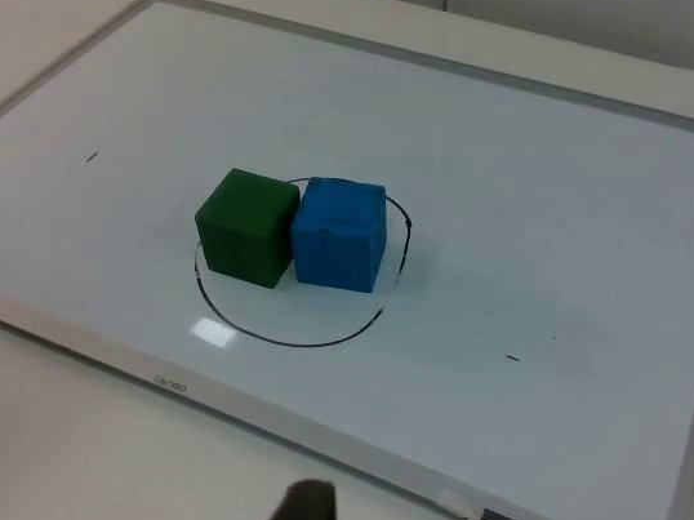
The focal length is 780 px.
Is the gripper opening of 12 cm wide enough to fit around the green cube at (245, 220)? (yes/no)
yes
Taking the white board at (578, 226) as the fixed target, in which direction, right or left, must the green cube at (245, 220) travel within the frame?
right
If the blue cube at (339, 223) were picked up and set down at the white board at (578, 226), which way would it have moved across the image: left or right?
right
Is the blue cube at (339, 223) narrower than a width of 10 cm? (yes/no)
yes
